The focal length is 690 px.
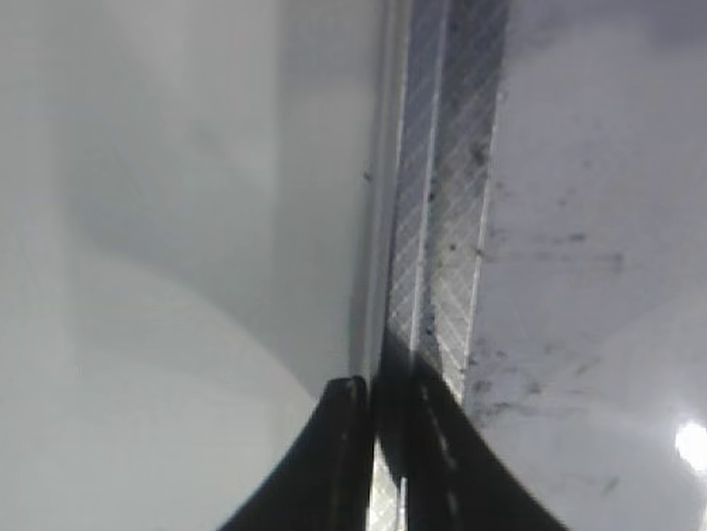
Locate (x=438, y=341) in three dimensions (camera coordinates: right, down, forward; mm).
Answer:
(14, 13, 118)

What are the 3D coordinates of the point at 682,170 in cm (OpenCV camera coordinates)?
(5.5, -1.6, 11.4)

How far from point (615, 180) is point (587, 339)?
0.029m

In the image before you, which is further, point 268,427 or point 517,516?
point 268,427

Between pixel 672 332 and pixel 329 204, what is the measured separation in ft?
0.220

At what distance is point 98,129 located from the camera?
100 mm

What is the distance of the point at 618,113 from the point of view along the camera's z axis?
10.9cm

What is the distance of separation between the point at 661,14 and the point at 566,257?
0.040m

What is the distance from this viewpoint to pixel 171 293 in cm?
11.1

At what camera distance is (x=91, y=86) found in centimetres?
9.8

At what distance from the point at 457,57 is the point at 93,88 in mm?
52

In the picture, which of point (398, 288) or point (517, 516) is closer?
point (517, 516)

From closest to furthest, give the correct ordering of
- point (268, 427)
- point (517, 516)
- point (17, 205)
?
point (517, 516)
point (17, 205)
point (268, 427)

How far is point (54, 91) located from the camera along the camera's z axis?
98 mm

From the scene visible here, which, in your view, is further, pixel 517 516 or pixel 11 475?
pixel 11 475

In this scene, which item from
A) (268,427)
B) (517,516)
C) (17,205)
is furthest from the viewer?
(268,427)

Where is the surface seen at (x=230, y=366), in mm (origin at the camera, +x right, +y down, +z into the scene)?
(-20, 17, 117)

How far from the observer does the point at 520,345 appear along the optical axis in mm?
121

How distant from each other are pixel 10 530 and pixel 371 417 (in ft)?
0.210

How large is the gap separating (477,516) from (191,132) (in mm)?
65

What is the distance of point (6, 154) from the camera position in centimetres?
10.0

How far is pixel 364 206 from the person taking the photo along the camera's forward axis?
0.111 meters

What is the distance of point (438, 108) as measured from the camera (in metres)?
0.104
